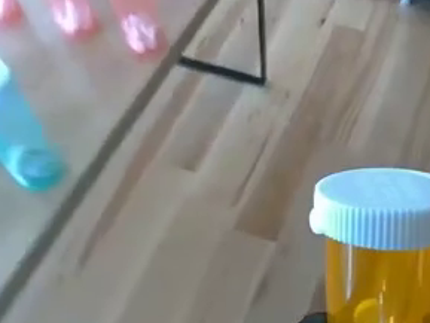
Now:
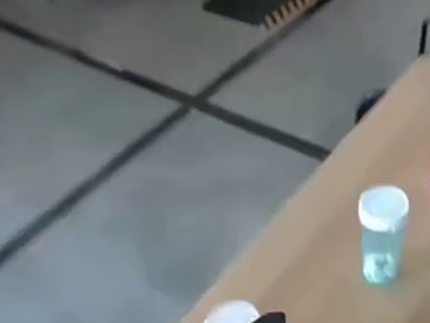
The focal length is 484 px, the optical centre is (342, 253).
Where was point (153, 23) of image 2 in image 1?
out of view
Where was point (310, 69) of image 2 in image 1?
out of view
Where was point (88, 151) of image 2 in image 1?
out of view
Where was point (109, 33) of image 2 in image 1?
out of view
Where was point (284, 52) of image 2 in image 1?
out of view
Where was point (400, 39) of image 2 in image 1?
out of view
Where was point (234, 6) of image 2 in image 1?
out of view
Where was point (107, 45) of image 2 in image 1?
out of view
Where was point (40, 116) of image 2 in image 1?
out of view
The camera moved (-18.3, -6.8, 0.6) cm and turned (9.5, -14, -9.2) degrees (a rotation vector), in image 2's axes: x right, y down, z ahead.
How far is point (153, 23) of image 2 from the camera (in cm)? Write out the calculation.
In image 1: out of view, so can't triangulate
Depth by eye ≈ 250.6 cm
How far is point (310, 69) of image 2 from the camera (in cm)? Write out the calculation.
In image 1: out of view, so can't triangulate
Depth by eye ≈ 218.1 cm
